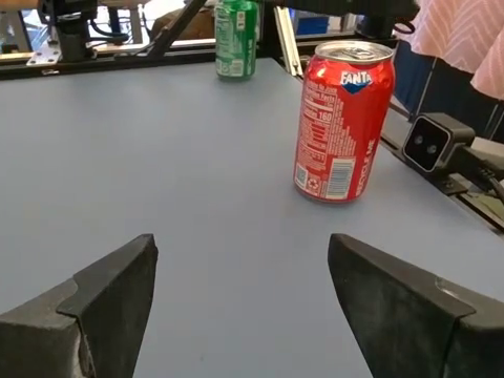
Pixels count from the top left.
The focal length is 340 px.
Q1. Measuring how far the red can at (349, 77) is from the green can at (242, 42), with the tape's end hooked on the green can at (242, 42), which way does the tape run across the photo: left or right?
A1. right

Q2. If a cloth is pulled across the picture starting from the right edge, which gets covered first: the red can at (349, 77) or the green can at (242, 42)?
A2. the red can

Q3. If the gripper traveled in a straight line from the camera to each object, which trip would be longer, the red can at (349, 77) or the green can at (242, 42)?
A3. the green can

